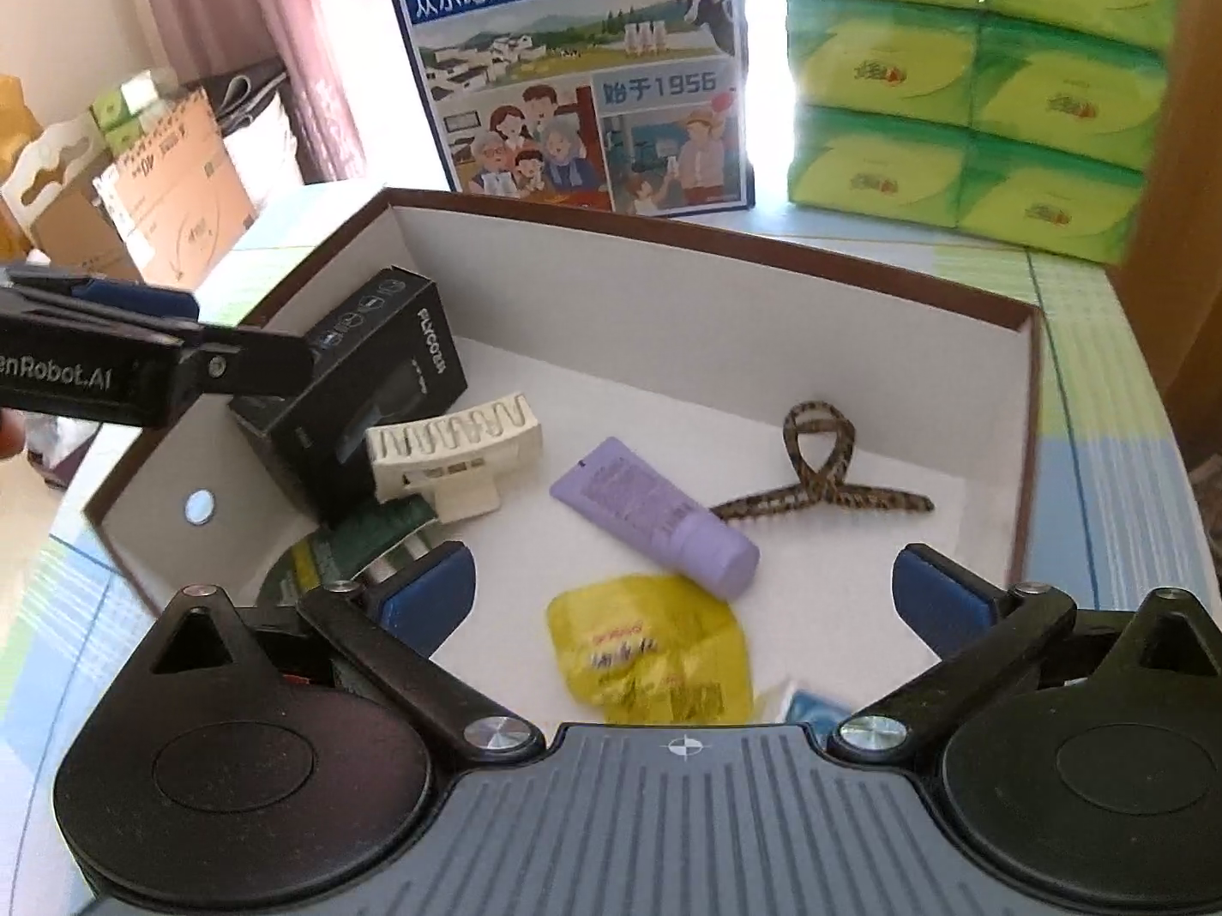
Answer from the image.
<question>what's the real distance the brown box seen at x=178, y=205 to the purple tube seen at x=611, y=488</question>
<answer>Straight line: 1146 millimeters.</answer>
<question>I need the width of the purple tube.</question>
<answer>Approximately 32 millimeters.</answer>
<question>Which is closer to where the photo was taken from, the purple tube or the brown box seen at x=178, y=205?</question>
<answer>The purple tube is nearer the lens.</answer>
